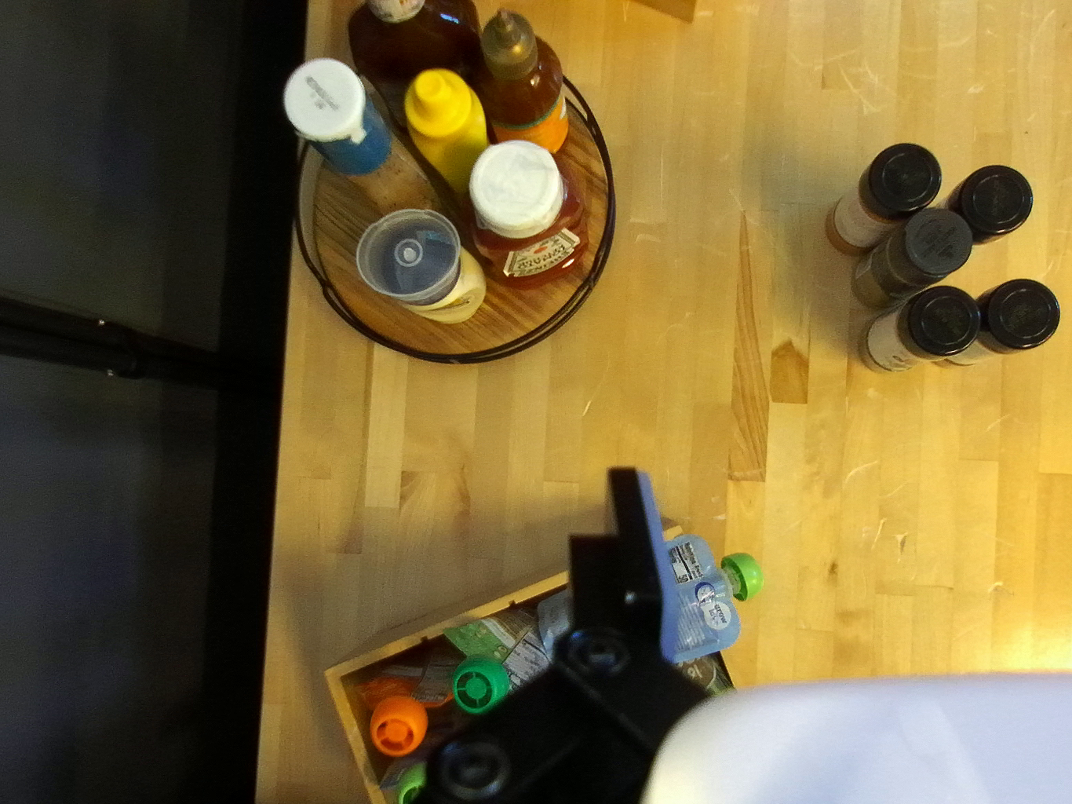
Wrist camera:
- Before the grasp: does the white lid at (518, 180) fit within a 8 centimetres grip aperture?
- Yes
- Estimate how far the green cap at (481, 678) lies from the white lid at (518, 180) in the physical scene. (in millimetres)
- 291 millimetres
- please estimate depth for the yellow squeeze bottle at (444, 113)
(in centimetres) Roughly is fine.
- 48 centimetres
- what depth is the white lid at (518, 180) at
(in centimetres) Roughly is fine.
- 47 centimetres
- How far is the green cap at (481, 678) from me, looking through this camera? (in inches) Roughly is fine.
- 19 inches
